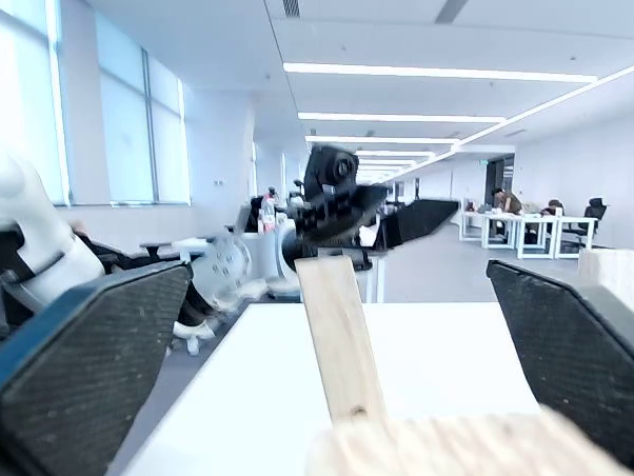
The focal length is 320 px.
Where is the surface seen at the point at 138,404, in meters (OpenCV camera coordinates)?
(-0.040, 0.038, 0.073)

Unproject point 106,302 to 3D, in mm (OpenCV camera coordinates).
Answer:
(-41, 13, 64)

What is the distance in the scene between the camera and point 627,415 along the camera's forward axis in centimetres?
4.7

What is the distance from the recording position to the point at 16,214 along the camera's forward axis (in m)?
0.277

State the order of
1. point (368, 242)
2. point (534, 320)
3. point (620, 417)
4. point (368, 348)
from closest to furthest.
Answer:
point (620, 417) → point (534, 320) → point (368, 348) → point (368, 242)

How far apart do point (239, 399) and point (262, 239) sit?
0.259 metres

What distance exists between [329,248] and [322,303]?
2.37 inches

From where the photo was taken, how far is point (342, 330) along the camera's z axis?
0.212 metres

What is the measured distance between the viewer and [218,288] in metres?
0.322

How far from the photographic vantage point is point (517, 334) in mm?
78

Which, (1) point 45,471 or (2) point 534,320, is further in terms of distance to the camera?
(2) point 534,320

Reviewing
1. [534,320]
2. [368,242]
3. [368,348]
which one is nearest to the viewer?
[534,320]

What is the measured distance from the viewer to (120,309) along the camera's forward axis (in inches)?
2.66

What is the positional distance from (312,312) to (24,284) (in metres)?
0.258

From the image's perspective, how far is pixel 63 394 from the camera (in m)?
0.053

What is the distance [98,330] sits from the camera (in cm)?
6.1

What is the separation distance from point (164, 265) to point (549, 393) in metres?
0.097

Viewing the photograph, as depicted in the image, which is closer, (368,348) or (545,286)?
(545,286)

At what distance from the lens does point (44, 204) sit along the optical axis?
0.976ft

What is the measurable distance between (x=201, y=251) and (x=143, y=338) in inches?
11.29

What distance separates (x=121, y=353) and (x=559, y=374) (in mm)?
91

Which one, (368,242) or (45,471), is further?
(368,242)

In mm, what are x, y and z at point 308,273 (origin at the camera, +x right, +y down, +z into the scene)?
(-6, 24, 217)
